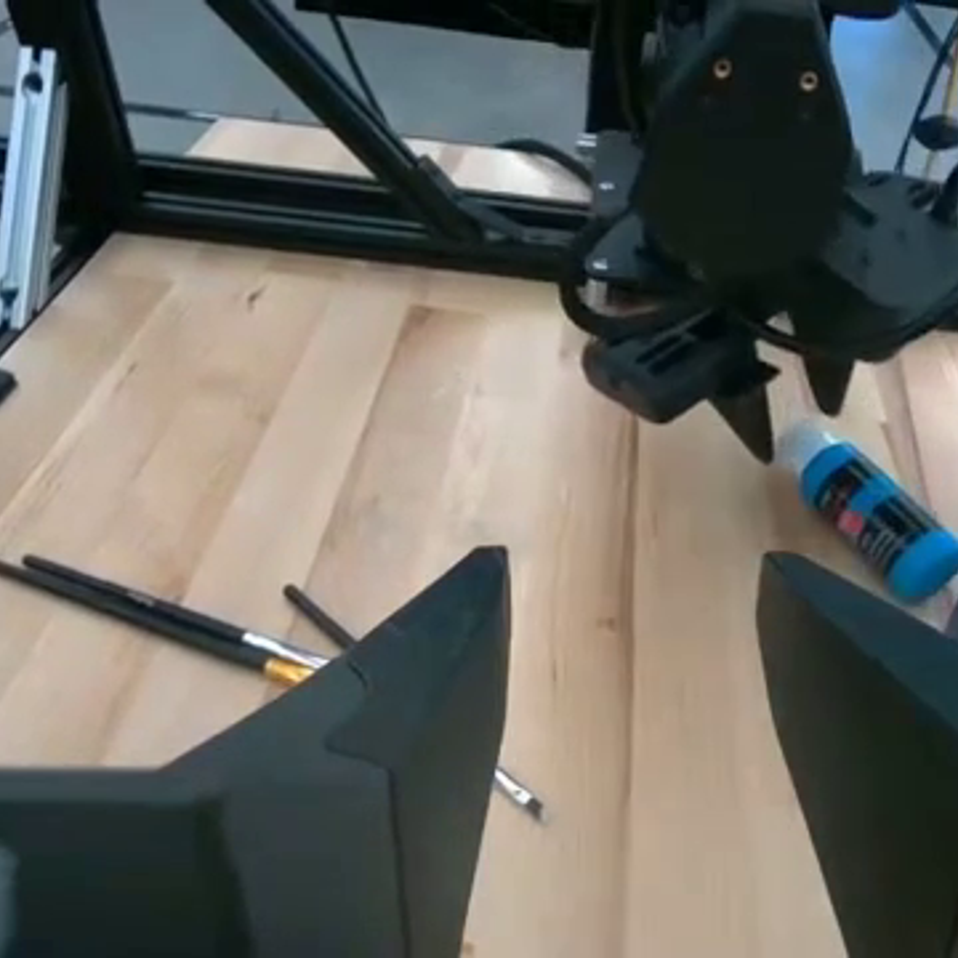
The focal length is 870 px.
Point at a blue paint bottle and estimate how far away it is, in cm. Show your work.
Location: (914, 554)
Opposite edges: (842, 530), (893, 479)
Span in the image = √((893 - 842)² + (530 - 479)²) = 72 px
Physical span ≈ 3.2 cm
Distance = focal length × physical span / span in the image = 870 × 3.2 / 72 = 38.7 cm
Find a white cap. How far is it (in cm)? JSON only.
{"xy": [802, 440], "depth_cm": 43.4}
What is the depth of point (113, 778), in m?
0.04
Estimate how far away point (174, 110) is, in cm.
251.8
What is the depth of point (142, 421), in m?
0.42
